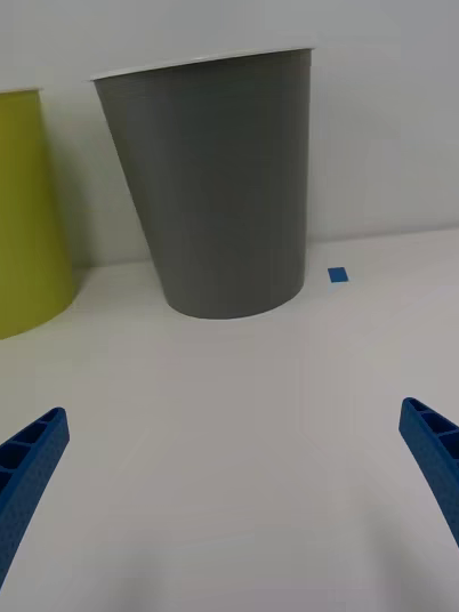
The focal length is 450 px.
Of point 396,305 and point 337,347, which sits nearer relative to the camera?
point 337,347

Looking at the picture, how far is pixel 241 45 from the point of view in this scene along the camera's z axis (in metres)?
0.480

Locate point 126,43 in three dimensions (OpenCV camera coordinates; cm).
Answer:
(-11.4, -29.0, 48.0)

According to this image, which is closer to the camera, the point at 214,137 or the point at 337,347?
the point at 214,137

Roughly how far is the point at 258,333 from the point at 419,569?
231mm

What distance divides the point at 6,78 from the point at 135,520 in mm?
495

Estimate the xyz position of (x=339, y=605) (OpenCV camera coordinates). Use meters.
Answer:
(0.049, 0.133, 0.201)

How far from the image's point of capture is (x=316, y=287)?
47.6cm

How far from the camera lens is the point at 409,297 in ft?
1.416

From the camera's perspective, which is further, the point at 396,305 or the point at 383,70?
the point at 383,70

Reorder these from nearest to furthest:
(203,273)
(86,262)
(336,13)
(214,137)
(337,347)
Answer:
1. (214,137)
2. (337,347)
3. (203,273)
4. (336,13)
5. (86,262)

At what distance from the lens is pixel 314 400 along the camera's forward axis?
0.321 metres

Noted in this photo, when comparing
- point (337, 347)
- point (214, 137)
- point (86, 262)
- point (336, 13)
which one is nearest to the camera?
point (214, 137)

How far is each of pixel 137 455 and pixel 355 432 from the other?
0.466ft

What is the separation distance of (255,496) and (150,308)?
0.877ft

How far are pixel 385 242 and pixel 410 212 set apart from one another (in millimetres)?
58

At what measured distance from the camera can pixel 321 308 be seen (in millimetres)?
435

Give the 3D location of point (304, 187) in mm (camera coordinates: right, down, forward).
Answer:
(71, -113, 421)

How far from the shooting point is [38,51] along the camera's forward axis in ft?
1.592

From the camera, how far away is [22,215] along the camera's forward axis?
16.90 inches

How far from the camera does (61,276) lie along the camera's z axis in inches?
19.57

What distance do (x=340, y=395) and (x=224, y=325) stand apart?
14.4 cm

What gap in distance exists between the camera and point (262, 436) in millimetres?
298
